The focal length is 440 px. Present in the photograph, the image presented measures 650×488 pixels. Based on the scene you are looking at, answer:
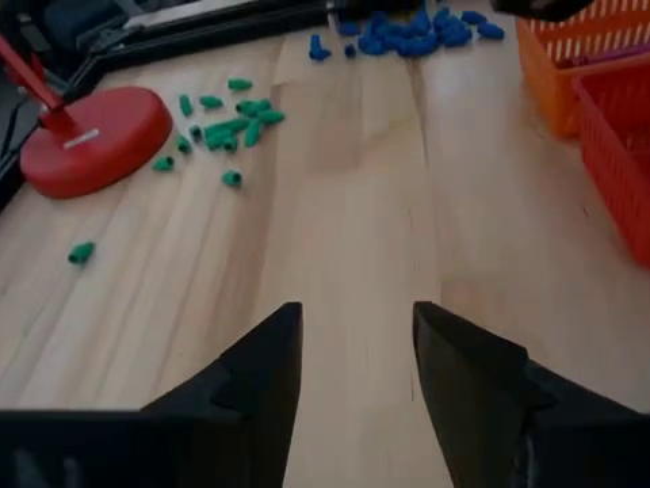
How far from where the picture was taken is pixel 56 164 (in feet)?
1.287

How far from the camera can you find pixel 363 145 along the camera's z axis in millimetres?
346

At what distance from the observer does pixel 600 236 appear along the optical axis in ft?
0.802

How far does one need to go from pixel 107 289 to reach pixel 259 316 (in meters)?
0.123

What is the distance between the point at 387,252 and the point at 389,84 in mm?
194

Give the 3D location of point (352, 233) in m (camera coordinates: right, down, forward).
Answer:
(0.018, -0.007, 0.288)

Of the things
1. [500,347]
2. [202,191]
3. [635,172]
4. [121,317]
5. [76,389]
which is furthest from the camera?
[202,191]

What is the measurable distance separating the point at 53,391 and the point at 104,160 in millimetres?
206

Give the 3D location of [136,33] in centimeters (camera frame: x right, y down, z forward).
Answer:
(-25.5, -28.4, 59.1)

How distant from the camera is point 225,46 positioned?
0.538 metres

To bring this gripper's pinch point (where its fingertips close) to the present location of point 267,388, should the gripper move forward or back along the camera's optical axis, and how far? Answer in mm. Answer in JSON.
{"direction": "back", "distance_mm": 45}

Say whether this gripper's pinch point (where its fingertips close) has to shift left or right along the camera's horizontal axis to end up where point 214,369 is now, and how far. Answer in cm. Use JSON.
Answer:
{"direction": "left", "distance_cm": 2.8}

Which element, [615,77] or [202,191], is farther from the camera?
[202,191]

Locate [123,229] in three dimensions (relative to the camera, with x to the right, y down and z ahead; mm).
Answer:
(-159, -11, 347)

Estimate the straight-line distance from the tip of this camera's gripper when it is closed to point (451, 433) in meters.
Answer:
0.034

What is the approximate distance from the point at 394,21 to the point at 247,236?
311 mm

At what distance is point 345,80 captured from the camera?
0.417 meters

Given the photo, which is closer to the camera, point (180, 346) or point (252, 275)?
point (180, 346)

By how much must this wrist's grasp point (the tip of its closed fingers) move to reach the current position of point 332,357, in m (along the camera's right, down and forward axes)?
(-0.007, 0.040, 0.125)

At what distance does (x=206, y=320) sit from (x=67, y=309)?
11.2 cm

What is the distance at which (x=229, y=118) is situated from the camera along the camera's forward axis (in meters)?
0.420

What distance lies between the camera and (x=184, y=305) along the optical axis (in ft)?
0.924

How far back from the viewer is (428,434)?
199 mm

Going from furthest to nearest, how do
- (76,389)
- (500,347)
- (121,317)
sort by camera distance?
(121,317), (76,389), (500,347)

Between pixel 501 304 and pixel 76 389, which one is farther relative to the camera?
pixel 76 389

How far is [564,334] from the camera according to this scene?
21.4cm

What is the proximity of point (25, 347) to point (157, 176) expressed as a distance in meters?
0.168
